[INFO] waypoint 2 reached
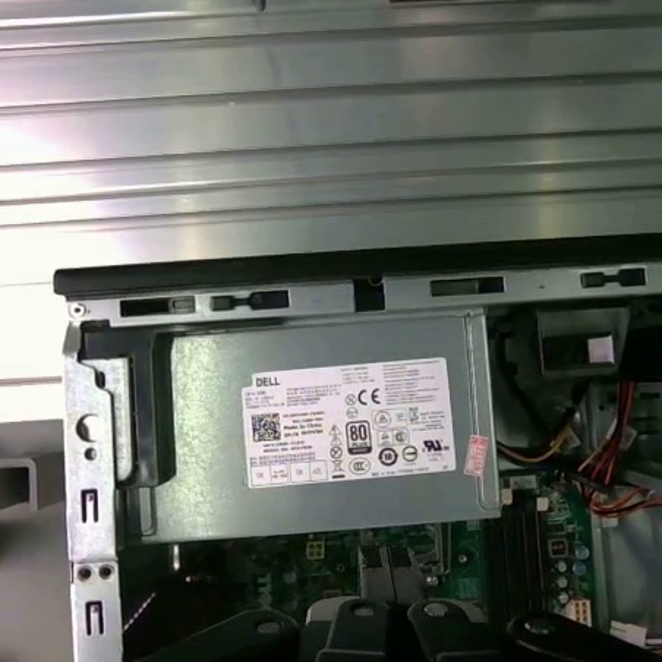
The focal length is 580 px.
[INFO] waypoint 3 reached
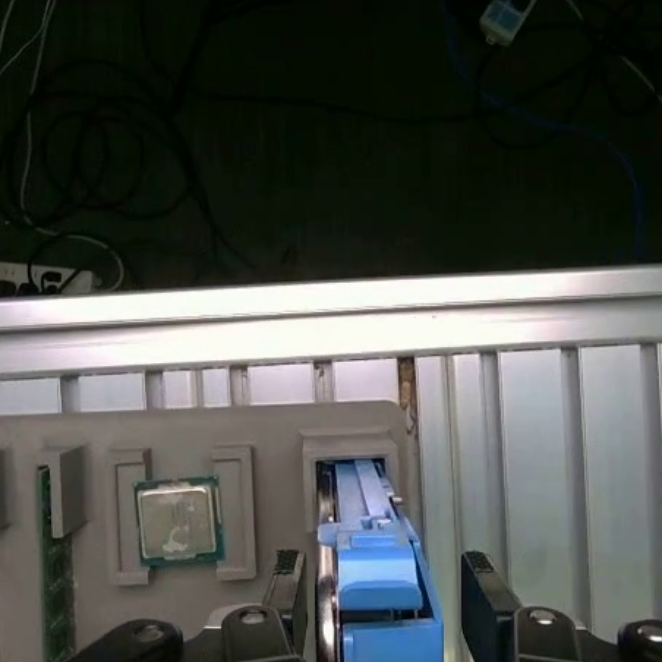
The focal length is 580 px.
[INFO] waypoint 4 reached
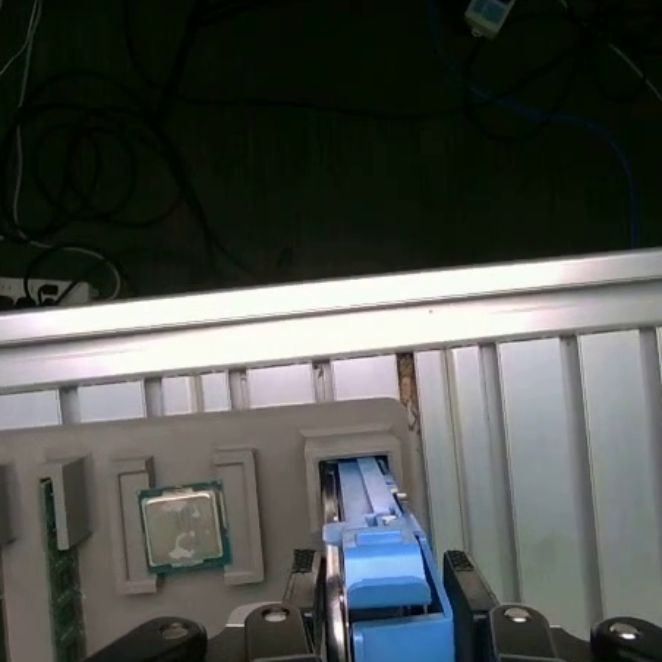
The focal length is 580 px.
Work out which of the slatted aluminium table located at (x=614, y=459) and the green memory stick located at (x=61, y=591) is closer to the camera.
the green memory stick
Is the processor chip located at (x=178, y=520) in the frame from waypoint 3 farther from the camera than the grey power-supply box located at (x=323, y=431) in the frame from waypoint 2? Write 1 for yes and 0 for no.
1
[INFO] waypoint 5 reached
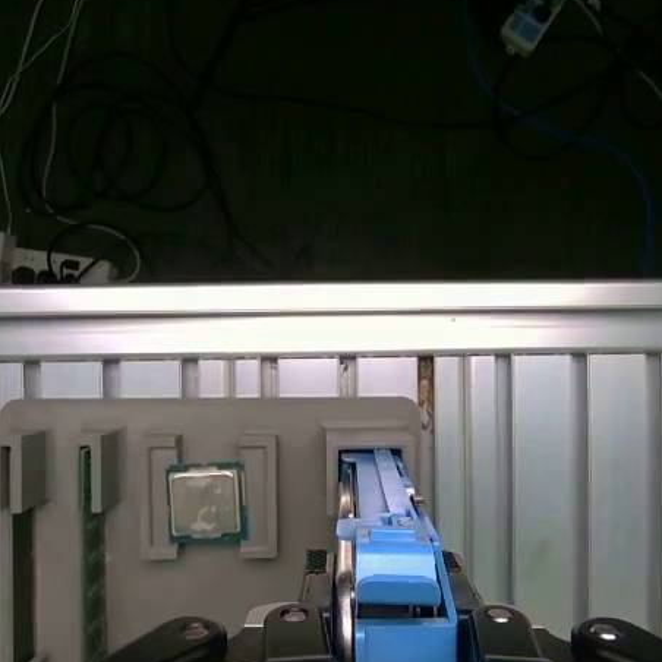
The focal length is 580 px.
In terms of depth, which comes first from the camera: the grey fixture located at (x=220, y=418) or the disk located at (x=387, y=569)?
the disk
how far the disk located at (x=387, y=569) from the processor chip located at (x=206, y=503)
166 mm
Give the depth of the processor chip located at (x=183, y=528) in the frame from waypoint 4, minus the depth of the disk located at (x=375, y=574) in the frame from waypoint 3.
130 mm
